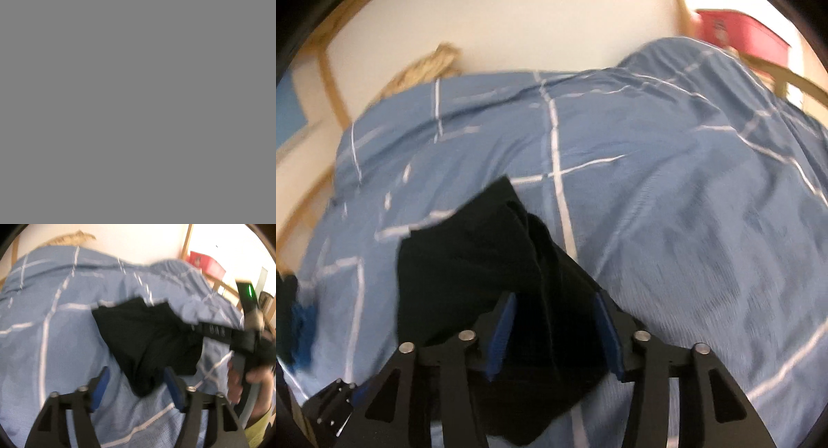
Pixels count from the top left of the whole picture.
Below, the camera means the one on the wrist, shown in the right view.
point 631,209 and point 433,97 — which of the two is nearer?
point 631,209

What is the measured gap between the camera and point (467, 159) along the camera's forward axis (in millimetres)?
294

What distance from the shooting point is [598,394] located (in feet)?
0.32

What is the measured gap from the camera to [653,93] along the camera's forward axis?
13.81 inches

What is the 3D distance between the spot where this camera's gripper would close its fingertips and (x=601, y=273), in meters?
0.04

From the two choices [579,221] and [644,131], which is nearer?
[579,221]

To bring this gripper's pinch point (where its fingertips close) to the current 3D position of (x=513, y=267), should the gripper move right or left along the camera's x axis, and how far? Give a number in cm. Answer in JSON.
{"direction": "left", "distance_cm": 3.2}

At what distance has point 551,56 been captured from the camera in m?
0.66

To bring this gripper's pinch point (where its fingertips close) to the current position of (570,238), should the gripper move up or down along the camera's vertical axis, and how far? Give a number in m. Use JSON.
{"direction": "up", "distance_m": 0.036}

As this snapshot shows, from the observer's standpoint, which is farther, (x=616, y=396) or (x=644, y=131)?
(x=644, y=131)

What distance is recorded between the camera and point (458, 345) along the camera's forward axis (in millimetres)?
68

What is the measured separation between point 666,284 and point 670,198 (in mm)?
89

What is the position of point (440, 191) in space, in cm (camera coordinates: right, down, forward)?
(-16.2, -6.5, 26.7)

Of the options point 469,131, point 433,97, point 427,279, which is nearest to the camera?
point 427,279

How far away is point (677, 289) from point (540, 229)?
116mm

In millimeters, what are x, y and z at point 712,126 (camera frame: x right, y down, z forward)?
(235, -166, 220)

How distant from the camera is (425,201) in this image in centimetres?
26.4

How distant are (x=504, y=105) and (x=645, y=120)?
419 mm

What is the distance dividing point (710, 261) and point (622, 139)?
20.3 centimetres

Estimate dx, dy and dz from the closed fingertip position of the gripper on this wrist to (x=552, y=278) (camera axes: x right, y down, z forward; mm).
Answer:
(-2, -8, 16)

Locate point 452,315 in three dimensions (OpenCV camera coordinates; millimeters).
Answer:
(-77, 58, 140)

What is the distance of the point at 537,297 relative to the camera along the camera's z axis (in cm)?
13.3

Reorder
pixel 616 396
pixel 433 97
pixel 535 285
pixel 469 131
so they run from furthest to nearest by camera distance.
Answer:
pixel 433 97, pixel 469 131, pixel 535 285, pixel 616 396

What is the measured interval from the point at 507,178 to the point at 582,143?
11.5cm

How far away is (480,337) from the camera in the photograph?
0.07 metres

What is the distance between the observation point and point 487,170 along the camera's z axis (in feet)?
0.86

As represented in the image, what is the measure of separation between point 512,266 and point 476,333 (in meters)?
0.08
